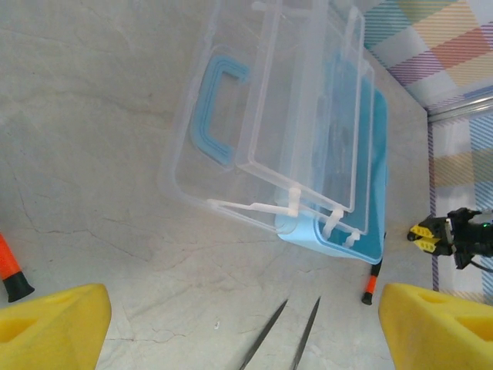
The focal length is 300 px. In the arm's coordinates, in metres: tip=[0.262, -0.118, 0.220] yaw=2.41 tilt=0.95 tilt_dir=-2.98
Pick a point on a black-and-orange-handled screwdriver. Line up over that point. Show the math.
Black-and-orange-handled screwdriver: at (18, 287)
Spot straight below the gripper: (78, 273)
Offset right in the image ≈ -0.039 m
Offset up in the image ≈ -0.007 m
Image right, in the arm's axes = (cos(yaw), sin(yaw)) = (cos(2.41), sin(2.41)) = (-0.744, 0.668)
Image up, in the arm's axes = (-sin(yaw), cos(yaw)) = (-0.668, -0.744)
Move = offset right * image right + offset up * image up = -0.039 * (-0.744, 0.668) + (-0.007) * (-0.668, -0.744) = (0.034, -0.021) m
Goal = tip + move = (0.262, -0.118) + (0.034, -0.021) = (0.296, -0.139) m
Length of the move = sqrt(0.034^2 + (-0.021)^2) = 0.040 m
Lined up before moving (within 0.02 m)? 0.040 >= 0.02, so no
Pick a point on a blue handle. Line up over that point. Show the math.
Blue handle: at (221, 65)
Spot straight below the gripper: (78, 273)
Offset right in the image ≈ 0.129 m
Offset up in the image ≈ 0.238 m
Image right, in the arm's axes = (cos(yaw), sin(yaw)) = (cos(2.41), sin(2.41)) = (-0.744, 0.668)
Image up, in the arm's axes = (-sin(yaw), cos(yaw)) = (-0.668, -0.744)
Move = offset right * image right + offset up * image up = 0.129 * (-0.744, 0.668) + 0.238 * (-0.668, -0.744) = (-0.255, -0.091) m
Goal = tip + move = (0.262, -0.118) + (-0.255, -0.091) = (0.007, -0.209) m
Length of the move = sqrt((-0.255)^2 + (-0.091)^2) = 0.271 m
Lined up before moving (within 0.02 m)? 0.271 >= 0.02, so no
